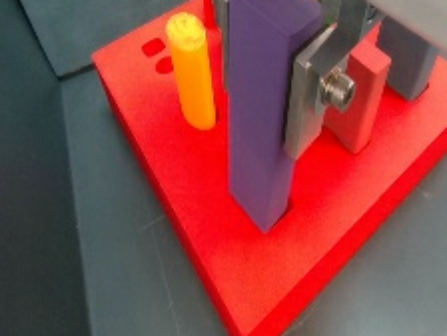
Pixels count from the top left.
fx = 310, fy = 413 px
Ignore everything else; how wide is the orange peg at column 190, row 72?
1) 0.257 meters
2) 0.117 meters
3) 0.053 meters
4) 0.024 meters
4)
